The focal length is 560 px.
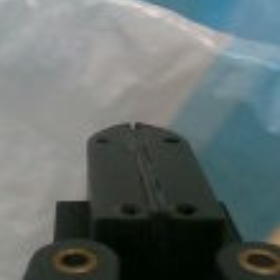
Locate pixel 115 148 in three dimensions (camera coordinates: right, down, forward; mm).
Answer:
(-5, 2, 110)

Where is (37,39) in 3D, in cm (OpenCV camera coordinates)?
(-3.2, -3.1, 16.7)

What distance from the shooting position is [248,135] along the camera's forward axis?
5.46 inches

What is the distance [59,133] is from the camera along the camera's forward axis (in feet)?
0.54

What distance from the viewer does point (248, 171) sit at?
141 millimetres

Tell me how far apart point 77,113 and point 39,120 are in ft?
0.04

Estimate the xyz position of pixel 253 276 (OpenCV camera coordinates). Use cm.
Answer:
(1.4, 1.7, 7.0)

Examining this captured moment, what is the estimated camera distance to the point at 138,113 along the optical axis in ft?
0.53

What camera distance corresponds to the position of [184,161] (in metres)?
0.10

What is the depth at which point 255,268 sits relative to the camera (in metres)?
0.07

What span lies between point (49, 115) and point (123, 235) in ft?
0.30

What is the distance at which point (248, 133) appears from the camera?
0.14 metres

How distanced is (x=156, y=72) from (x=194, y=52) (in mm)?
12

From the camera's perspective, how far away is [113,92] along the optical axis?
0.531 ft

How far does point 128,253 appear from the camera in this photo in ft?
0.26
